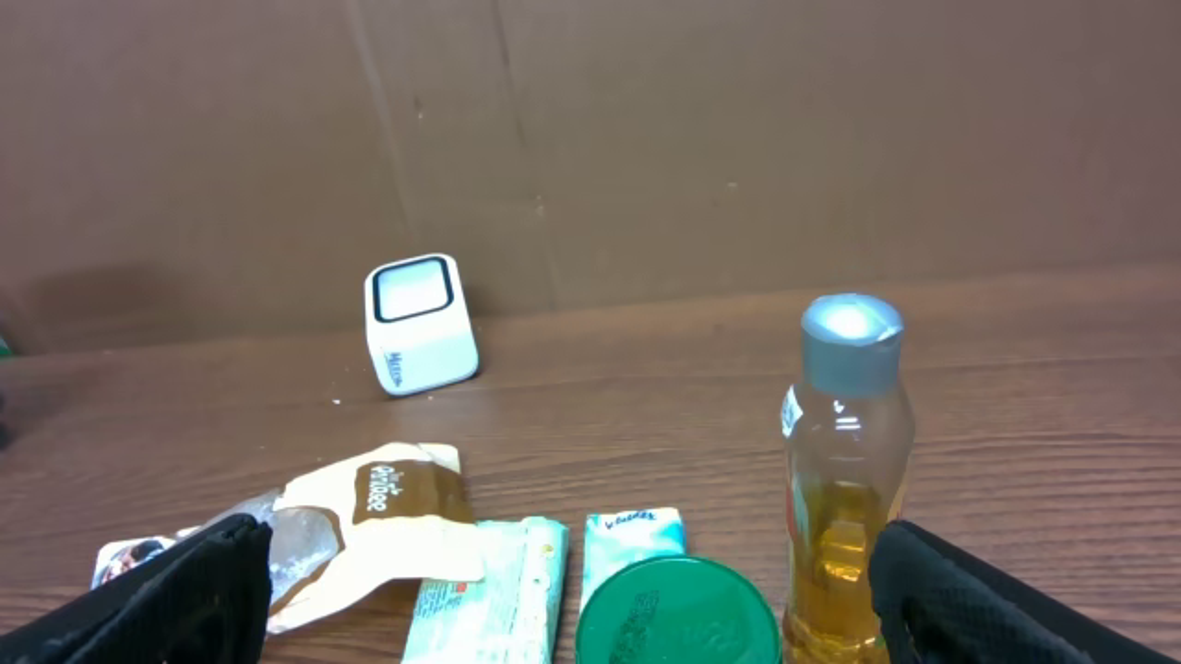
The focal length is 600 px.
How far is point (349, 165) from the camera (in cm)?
62.6
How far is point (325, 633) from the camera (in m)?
0.313
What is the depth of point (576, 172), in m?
0.584
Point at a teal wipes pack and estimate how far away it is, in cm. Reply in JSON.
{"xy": [637, 535], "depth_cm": 30.2}
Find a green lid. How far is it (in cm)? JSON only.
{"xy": [674, 611], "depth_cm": 19.6}
